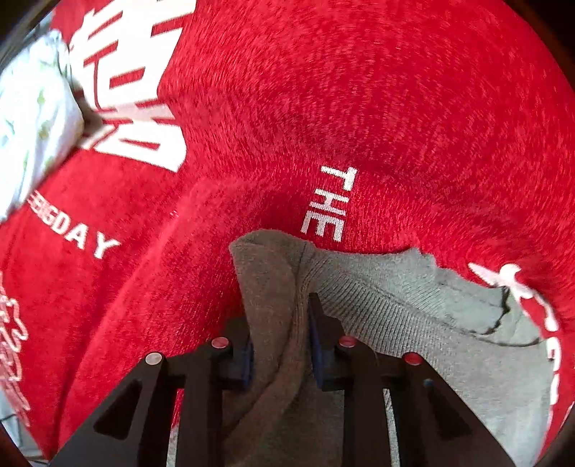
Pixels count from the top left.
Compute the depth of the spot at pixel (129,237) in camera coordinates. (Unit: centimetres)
17.7 centimetres

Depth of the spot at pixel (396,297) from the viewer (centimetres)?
13.0 centimetres

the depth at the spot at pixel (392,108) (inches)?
4.2 inches

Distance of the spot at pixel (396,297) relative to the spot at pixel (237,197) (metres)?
0.156 metres

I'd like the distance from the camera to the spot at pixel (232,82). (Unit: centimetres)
12.9 centimetres

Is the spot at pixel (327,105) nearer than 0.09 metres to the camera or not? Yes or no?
no

